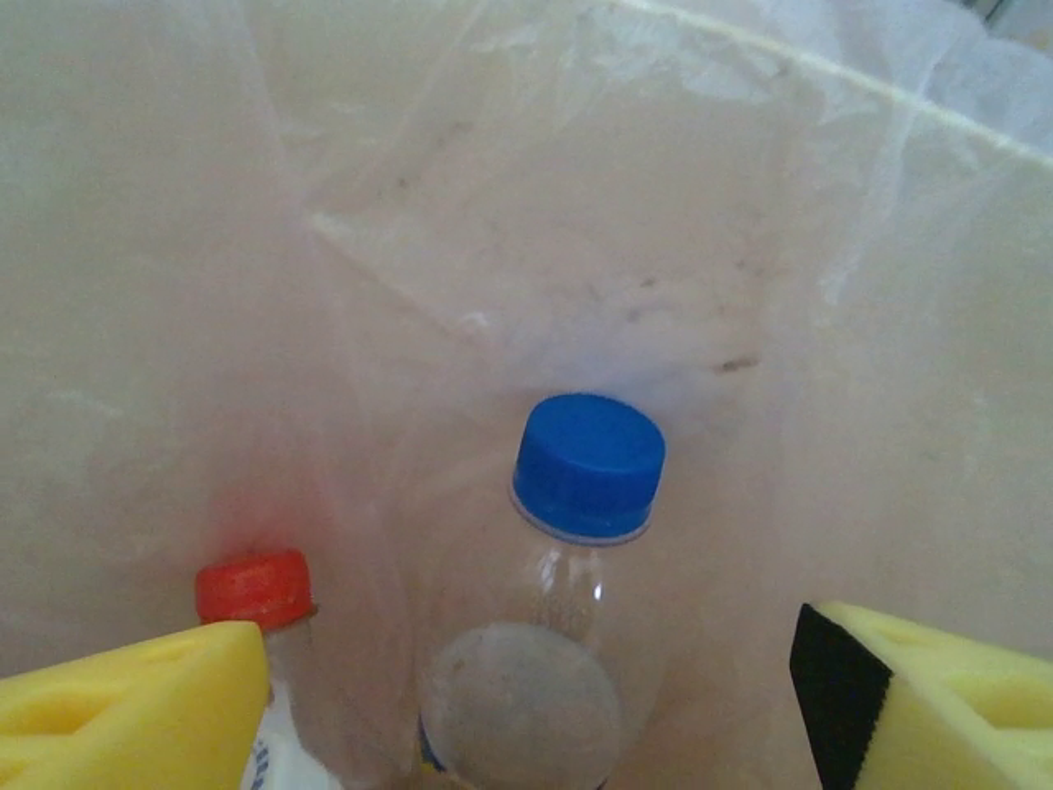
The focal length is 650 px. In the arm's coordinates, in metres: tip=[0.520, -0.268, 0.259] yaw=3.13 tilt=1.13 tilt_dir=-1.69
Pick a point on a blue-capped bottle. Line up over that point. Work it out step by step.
Blue-capped bottle: at (543, 641)
Going straight down, the gripper lands at: (447, 751)
Offset right in the picture ≈ 0.017 m
Offset up in the picture ≈ 0.019 m
Picture right, in the arm's axes = (cos(yaw), sin(yaw)) = (cos(3.13), sin(3.13)) = (-1.000, 0.012)
Picture up, in the arm's axes = (-sin(yaw), cos(yaw)) = (-0.012, -1.000)
Move = offset right * picture right + offset up * picture up = 0.017 * (-1.000, 0.012) + 0.019 * (-0.012, -1.000) = (-0.017, -0.019) m
Target = tip + move = (0.520, -0.268) + (-0.017, -0.019) = (0.503, -0.287) m
Length of the move = sqrt((-0.017)^2 + (-0.019)^2) = 0.025 m
Lined up to begin with (within 0.02 m)? 0.025 >= 0.02, so no
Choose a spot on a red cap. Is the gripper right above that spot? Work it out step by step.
Red cap: at (260, 588)
Going straight down, the gripper lands at: (447, 751)
Offset right in the picture ≈ -0.054 m
Offset up in the picture ≈ 0.035 m
Picture right, in the arm's axes = (cos(yaw), sin(yaw)) = (cos(3.13), sin(3.13)) = (-1.000, 0.012)
Picture up, in the arm's axes = (-sin(yaw), cos(yaw)) = (-0.012, -1.000)
Move = offset right * picture right + offset up * picture up = -0.054 * (-1.000, 0.012) + 0.035 * (-0.012, -1.000) = (0.054, -0.036) m
Target = tip + move = (0.520, -0.268) + (0.054, -0.036) = (0.574, -0.304) m
Length of the move = sqrt(0.054^2 + (-0.036)^2) = 0.065 m
Lined up (within 0.02 m)? 0.065 >= 0.02, so no
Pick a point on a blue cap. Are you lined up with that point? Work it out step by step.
Blue cap: at (589, 461)
Going straight down, the gripper lands at: (447, 751)
Offset right in the picture ≈ 0.016 m
Offset up in the picture ≈ 0.039 m
Picture right, in the arm's axes = (cos(yaw), sin(yaw)) = (cos(3.13), sin(3.13)) = (-1.000, 0.012)
Picture up, in the arm's axes = (-sin(yaw), cos(yaw)) = (-0.012, -1.000)
Move = offset right * picture right + offset up * picture up = 0.016 * (-1.000, 0.012) + 0.039 * (-0.012, -1.000) = (-0.016, -0.039) m
Target = tip + move = (0.520, -0.268) + (-0.016, -0.039) = (0.504, -0.307) m
Length of the move = sqrt((-0.016)^2 + (-0.039)^2) = 0.042 m
Lined up (within 0.02 m)? 0.042 >= 0.02, so no
